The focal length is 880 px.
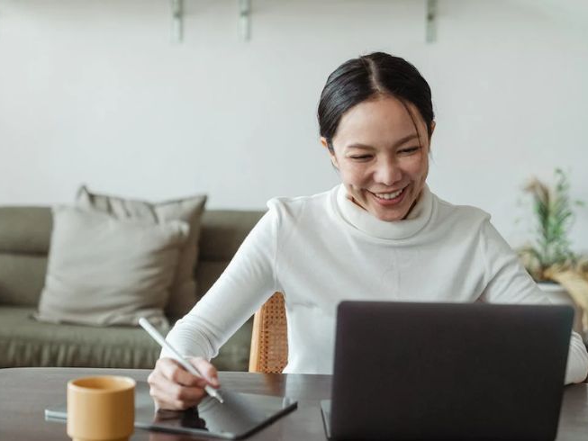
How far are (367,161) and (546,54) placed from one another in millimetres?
2139

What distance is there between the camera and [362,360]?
0.97 m

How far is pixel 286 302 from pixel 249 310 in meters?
0.07

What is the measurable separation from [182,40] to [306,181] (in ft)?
2.42

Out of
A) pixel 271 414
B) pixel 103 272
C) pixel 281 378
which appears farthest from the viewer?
pixel 103 272

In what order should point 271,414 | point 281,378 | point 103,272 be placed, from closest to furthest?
point 271,414 < point 281,378 < point 103,272

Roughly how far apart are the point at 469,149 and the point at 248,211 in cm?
89

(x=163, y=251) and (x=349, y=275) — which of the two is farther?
(x=163, y=251)

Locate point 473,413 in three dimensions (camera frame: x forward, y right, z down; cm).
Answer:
(99, 20, 22)

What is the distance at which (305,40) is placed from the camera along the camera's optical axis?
135 inches

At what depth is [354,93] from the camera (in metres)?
1.47

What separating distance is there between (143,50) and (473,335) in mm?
2747

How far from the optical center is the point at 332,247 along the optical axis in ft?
5.09

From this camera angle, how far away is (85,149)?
139 inches

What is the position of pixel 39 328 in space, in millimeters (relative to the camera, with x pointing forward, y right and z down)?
(2865, -832, 351)

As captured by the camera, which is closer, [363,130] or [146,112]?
[363,130]

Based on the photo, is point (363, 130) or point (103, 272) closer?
point (363, 130)

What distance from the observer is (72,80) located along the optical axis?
3502 millimetres

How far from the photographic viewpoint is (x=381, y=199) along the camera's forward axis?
1.50m

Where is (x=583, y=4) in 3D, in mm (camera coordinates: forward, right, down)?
(3329, 1096, -815)

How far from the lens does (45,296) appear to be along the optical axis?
3076 mm

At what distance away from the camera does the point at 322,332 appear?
5.01 ft

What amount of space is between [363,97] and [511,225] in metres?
2.12
